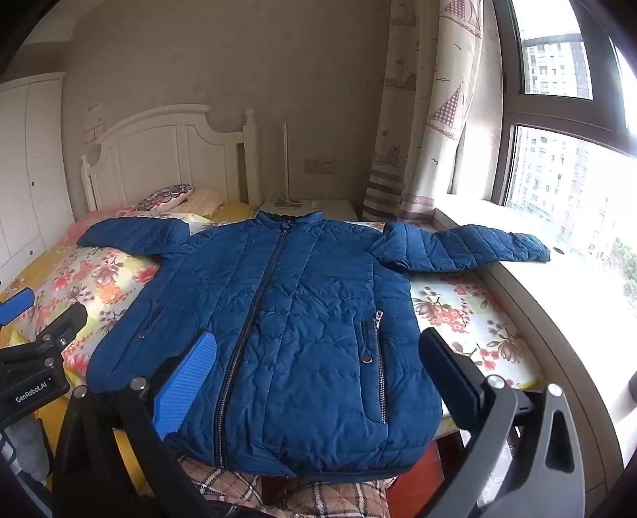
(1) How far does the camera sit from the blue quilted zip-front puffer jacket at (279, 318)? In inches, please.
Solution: 13.5 in
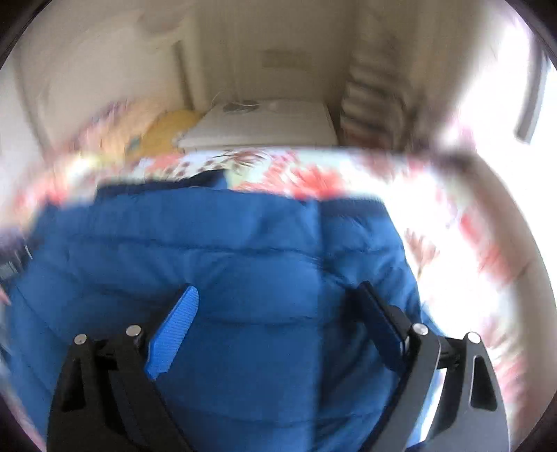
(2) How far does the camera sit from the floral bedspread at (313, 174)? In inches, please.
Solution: 10.5 in
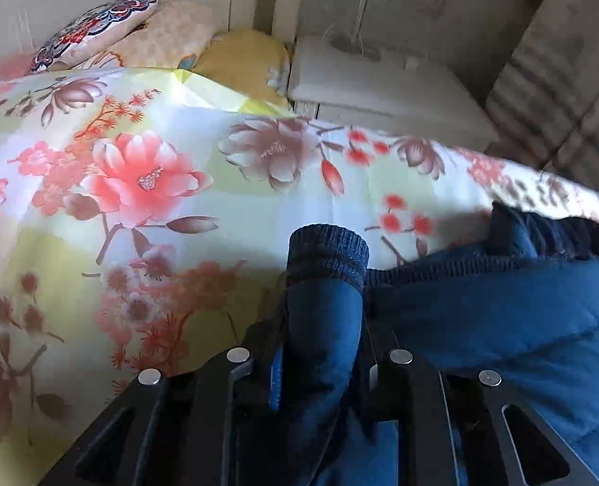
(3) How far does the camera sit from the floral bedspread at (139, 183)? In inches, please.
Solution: 6.6 in
